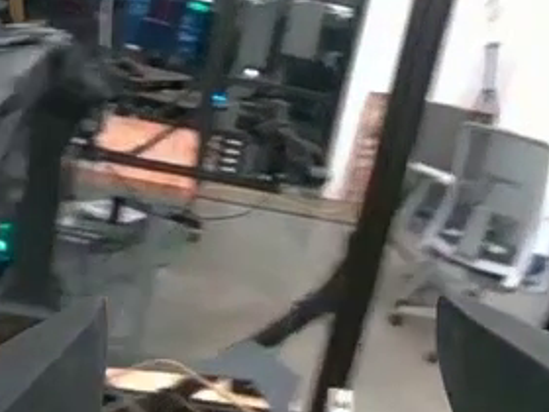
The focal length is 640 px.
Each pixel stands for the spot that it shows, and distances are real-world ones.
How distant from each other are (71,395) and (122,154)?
7.331 ft

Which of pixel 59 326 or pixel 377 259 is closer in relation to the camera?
pixel 59 326

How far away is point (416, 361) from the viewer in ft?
10.376

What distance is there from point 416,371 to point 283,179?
4.695 feet

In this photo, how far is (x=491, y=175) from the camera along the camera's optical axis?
3242mm

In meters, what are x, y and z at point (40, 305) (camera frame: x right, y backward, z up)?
(-0.264, -0.693, -0.112)

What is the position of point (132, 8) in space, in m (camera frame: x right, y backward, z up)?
(-0.795, -3.487, 1.094)

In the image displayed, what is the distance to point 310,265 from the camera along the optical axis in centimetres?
403.4

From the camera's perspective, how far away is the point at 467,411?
98 mm

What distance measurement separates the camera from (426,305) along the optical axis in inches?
141.41

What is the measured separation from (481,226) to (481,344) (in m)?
3.320

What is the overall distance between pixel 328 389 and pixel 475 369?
0.700 meters

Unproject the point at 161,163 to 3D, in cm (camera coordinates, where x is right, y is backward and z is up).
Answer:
(-40.0, -221.1, 14.7)

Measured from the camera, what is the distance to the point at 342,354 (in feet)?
2.479

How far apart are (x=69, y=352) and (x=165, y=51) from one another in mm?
3640

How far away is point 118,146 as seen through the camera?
231.9cm

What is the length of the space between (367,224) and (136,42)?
309.4 centimetres

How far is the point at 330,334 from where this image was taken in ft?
2.467

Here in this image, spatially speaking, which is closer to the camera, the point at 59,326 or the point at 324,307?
the point at 59,326

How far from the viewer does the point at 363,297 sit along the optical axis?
739 mm
